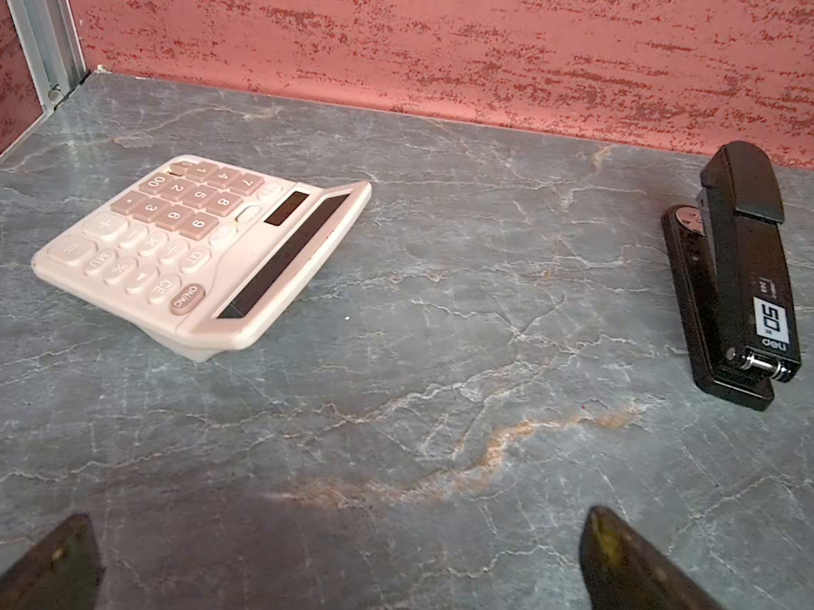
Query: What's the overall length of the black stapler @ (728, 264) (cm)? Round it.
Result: approx. 14 centimeters
